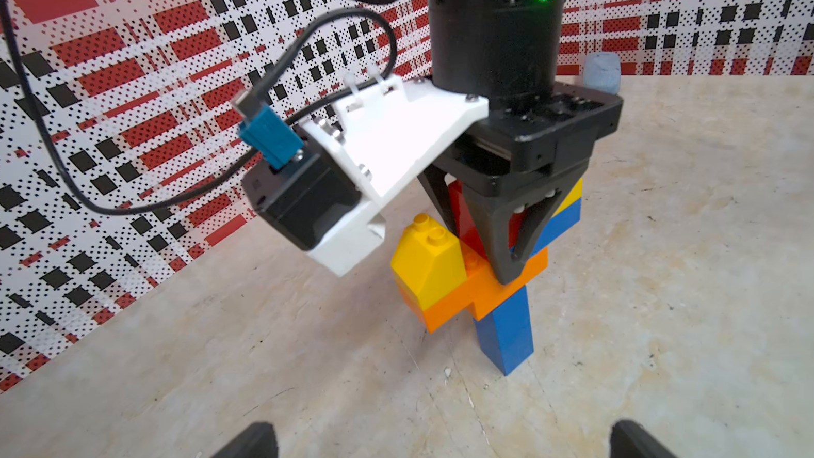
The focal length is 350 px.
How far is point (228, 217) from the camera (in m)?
0.604
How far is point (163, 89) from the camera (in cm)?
49.3
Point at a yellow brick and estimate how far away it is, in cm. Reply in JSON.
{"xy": [428, 264], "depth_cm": 17.5}
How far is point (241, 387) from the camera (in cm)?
33.5
